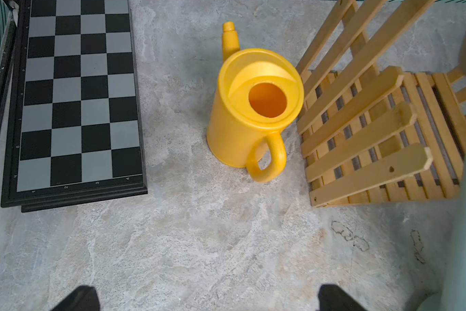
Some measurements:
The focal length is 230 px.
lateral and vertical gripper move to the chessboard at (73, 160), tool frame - 16.4 cm to the left; 3.4 cm down.
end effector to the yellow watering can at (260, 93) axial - 20.1 cm.
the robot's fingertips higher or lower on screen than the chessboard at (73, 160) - Lower.
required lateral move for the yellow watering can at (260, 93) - Right.
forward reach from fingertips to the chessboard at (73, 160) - 19.4 cm.
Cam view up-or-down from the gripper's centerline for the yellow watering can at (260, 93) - Up.
